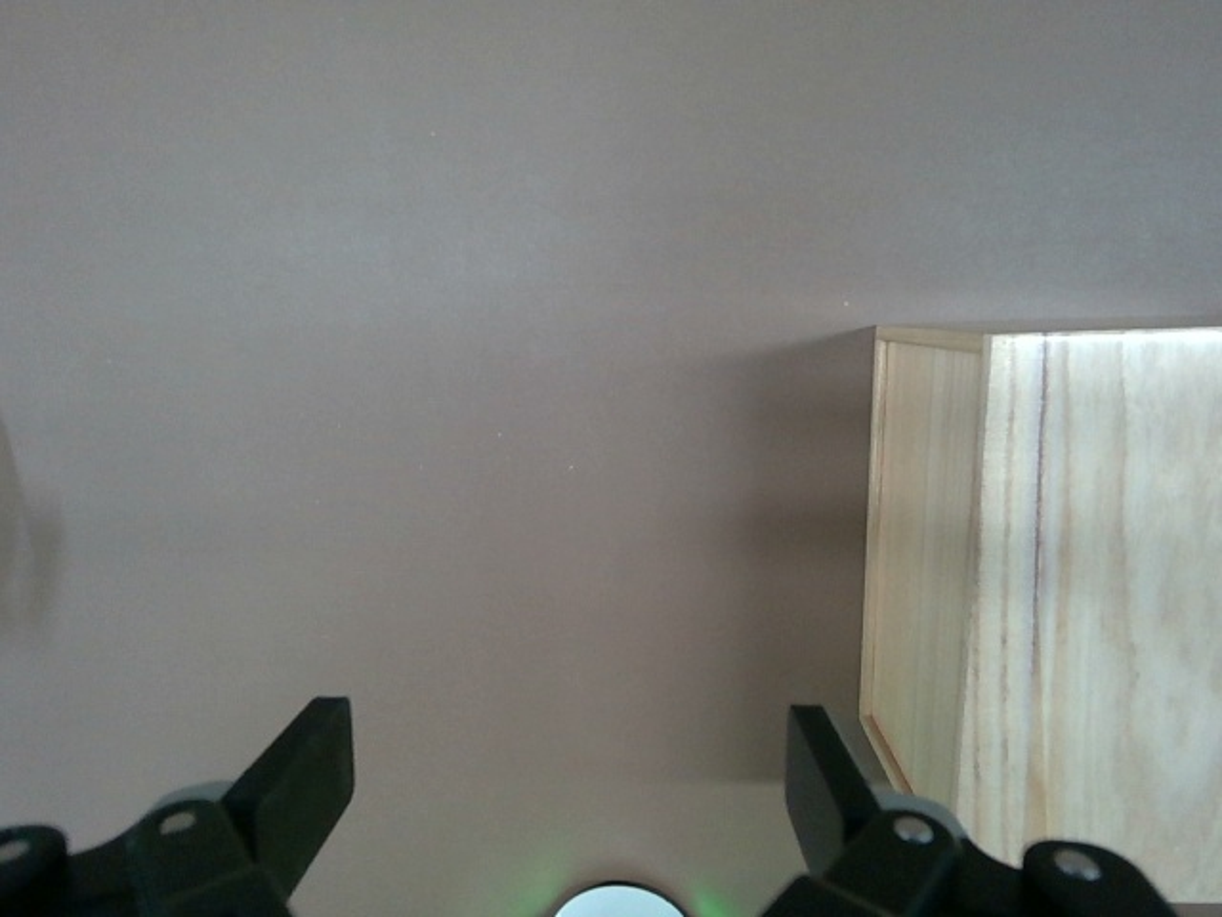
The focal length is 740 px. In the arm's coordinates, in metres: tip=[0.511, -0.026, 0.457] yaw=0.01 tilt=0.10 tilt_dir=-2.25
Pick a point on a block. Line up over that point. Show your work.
Block: at (1041, 640)
Spot straight below the gripper: (639, 450)
Offset right in the picture ~ 0.235 m
Offset up in the picture ~ -0.083 m
Picture right, in the arm's axes = (cos(yaw), sin(yaw)) = (cos(0.01), sin(0.01)) = (1.000, 0.010)
Picture up, in the arm's axes = (-sin(yaw), cos(yaw)) = (-0.010, 1.000)
Move = offset right * picture right + offset up * picture up = 0.235 * (1.000, 0.010) + (-0.083) * (-0.010, 1.000) = (0.236, -0.081) m
Goal = tip + move = (0.511, -0.026) + (0.236, -0.081) = (0.747, -0.107) m
Length of the move = sqrt(0.236**2 + (-0.081)**2) = 0.250 m
Lined up already (within 0.02 m)? 0.250 >= 0.02, so no
